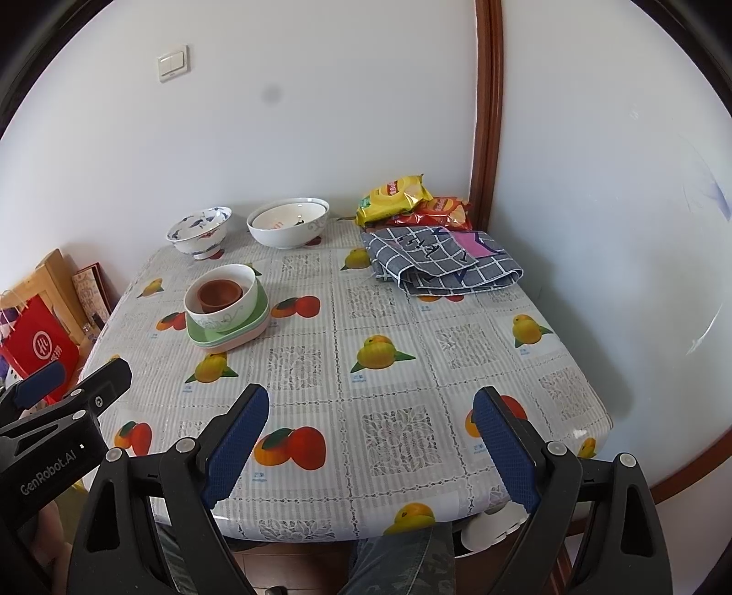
The 3D distance between the point at <562, 433> and the point at <140, 264> comes to 113 cm.
The 3D distance between the point at <372, 147> and the point at <609, 248> comes to 60 cm.
The 3D distance between the point at <439, 209> and the point at <204, 162> comes to 62 cm.
